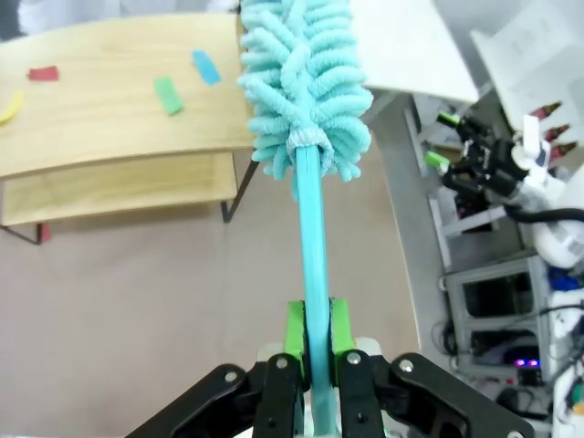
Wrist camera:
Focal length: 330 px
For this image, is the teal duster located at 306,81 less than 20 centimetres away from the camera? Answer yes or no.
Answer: Yes
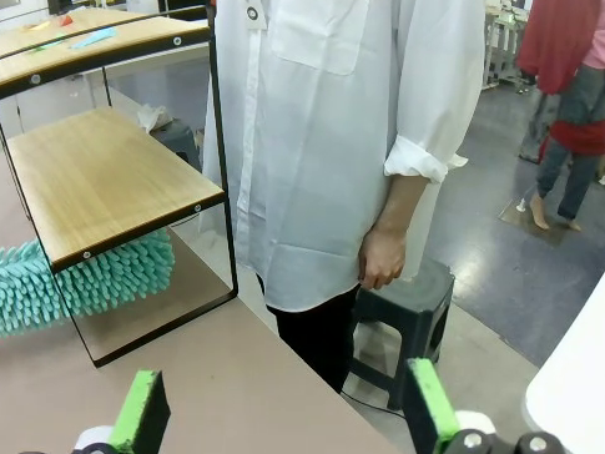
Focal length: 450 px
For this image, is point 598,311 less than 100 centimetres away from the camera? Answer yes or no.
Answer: Yes
